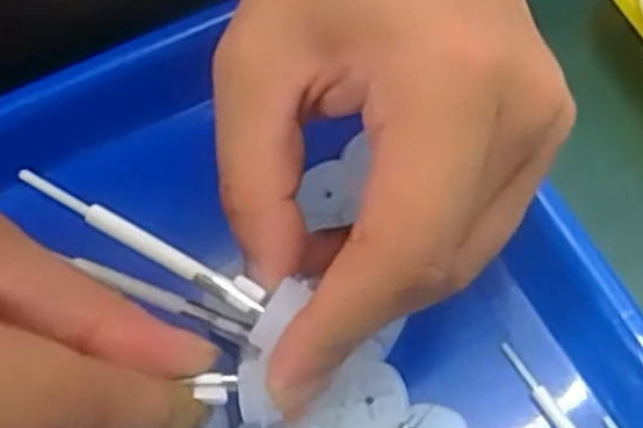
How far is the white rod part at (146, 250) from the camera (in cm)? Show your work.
Edge pixels: (20, 170), (264, 311)
Actual size: about 6.9 cm
Apparent size = sqrt((264 - 20)^2 + (311 - 170)^2) = 282 px
Focal length: about 870 px
Depth = focal length * actual size / apparent size = 870 * 6.9 / 282 = 21.3 cm
